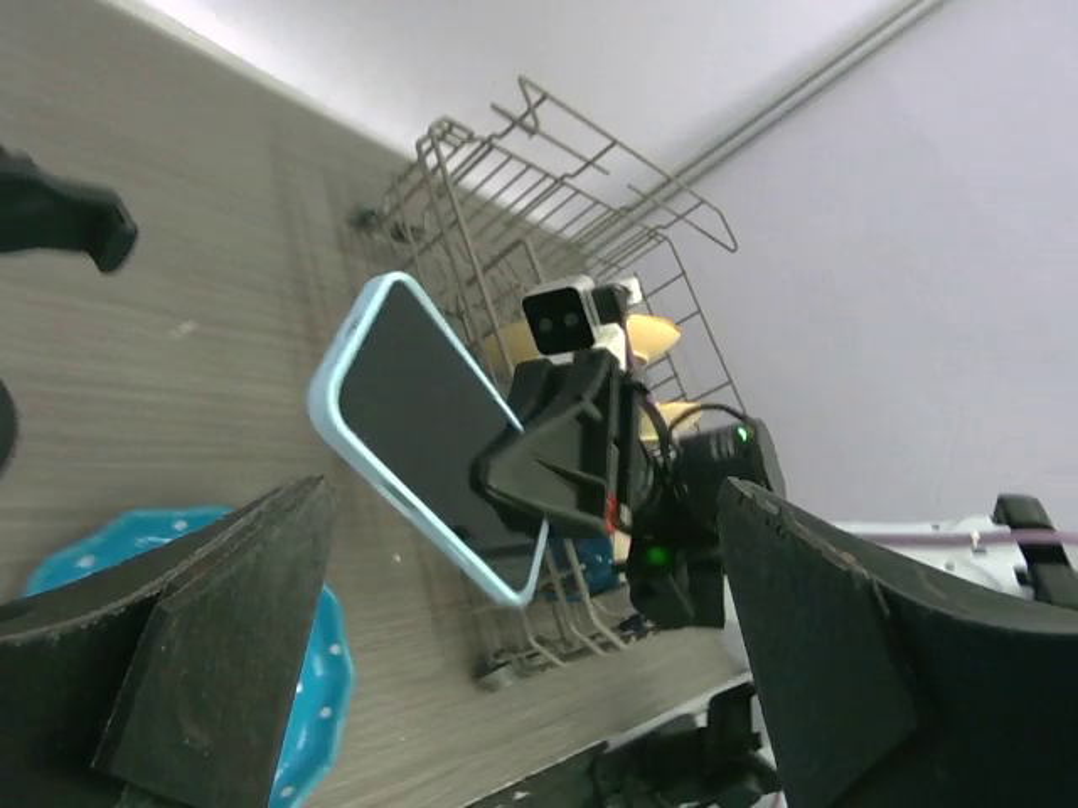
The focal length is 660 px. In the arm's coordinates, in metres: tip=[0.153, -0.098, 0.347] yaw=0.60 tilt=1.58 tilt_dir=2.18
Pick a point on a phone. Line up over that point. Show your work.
Phone: pixel (401, 403)
Where the gripper would land: (53, 753)
Offset right in the picture ~ 0.011 m
Offset up in the picture ~ 0.080 m
Picture right, in the arm's axes = (cos(yaw), sin(yaw)) = (cos(0.60), sin(0.60)) = (0.825, 0.565)
Picture up, in the arm's axes = (-sin(yaw), cos(yaw)) = (-0.565, 0.825)
Move = offset right * picture right + offset up * picture up = 0.011 * (0.825, 0.565) + 0.080 * (-0.565, 0.825) = (-0.036, 0.072) m
Target = tip + move = (0.153, -0.098) + (-0.036, 0.072) = (0.117, -0.026) m
Length of the move = sqrt((-0.036)**2 + 0.072**2) = 0.080 m
Lined up to begin with (within 0.02 m)? 0.080 >= 0.02, so no
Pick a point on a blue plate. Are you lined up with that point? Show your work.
Blue plate: pixel (324, 691)
Where the gripper would land: (53, 753)
Offset right in the picture ~ 0.133 m
Offset up in the picture ~ 0.056 m
Picture right, in the arm's axes = (cos(yaw), sin(yaw)) = (cos(0.60), sin(0.60)) = (0.825, 0.565)
Picture up, in the arm's axes = (-sin(yaw), cos(yaw)) = (-0.565, 0.825)
Move = offset right * picture right + offset up * picture up = 0.133 * (0.825, 0.565) + 0.056 * (-0.565, 0.825) = (0.078, 0.121) m
Target = tip + move = (0.153, -0.098) + (0.078, 0.121) = (0.231, 0.023) m
Length of the move = sqrt(0.078**2 + 0.121**2) = 0.144 m
Lined up (within 0.02 m)? 0.144 >= 0.02, so no
